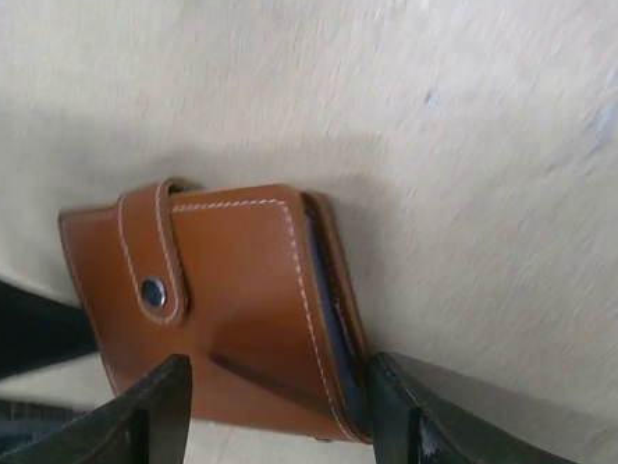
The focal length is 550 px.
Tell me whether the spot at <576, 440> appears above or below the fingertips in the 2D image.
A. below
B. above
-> A
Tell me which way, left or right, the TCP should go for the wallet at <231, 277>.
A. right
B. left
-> B
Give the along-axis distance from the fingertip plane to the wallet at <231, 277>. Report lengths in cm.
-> 1.2 cm.
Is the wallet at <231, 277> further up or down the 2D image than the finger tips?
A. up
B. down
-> A
